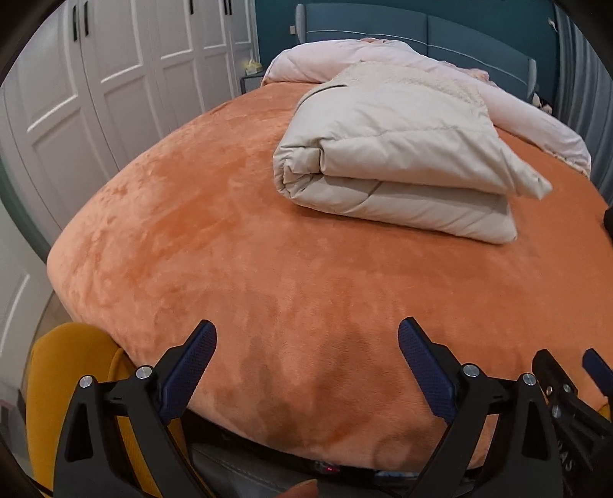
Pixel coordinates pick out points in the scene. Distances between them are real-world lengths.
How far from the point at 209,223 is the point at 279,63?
3.294 feet

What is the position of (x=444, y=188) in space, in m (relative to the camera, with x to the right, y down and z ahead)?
(0.118, -0.060, 0.174)

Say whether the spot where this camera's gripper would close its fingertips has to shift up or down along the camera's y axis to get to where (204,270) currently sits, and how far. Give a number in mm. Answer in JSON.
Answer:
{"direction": "up", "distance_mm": 24}

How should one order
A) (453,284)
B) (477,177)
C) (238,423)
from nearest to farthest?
(238,423) → (477,177) → (453,284)

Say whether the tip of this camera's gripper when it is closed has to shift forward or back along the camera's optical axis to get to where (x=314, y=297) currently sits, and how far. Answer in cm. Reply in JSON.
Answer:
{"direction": "forward", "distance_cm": 4.0}

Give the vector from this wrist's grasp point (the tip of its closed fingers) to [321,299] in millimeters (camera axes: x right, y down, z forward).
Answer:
(10, -4, 38)

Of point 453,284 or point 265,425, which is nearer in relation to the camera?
point 265,425

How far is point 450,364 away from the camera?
7.0 cm

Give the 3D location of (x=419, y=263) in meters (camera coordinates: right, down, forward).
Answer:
(0.095, 0.005, 0.188)

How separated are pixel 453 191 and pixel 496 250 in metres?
0.090

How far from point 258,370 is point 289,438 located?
0.157 ft

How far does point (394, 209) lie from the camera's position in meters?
0.191

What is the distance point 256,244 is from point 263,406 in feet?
0.438

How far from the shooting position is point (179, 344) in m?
0.145

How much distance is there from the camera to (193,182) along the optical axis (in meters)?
0.284

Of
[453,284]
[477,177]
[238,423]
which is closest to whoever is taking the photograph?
[238,423]

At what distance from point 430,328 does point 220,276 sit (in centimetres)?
16.7

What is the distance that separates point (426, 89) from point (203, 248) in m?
0.291

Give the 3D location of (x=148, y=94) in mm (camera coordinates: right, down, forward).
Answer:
(-812, -824, 776)

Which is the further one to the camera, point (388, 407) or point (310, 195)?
point (310, 195)

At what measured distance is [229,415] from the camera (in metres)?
0.116

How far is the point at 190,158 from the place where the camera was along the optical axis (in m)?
0.338

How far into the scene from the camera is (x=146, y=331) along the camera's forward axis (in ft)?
0.491

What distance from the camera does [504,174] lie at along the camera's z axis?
0.133 meters

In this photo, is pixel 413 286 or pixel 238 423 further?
pixel 413 286

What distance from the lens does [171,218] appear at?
0.235 m

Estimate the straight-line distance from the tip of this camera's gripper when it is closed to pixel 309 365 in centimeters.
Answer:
3.4
